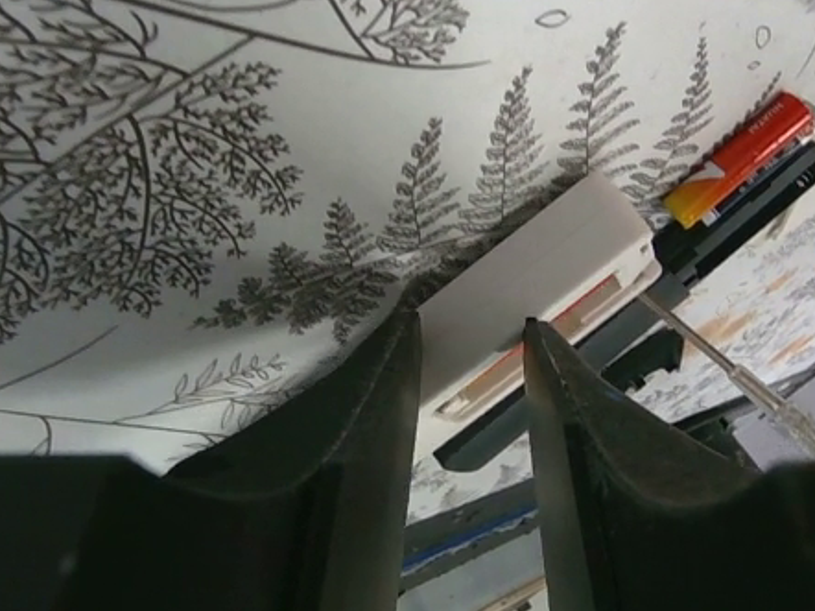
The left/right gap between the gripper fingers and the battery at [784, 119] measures 79 millimetres right.
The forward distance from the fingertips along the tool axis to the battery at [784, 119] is 61 millimetres.
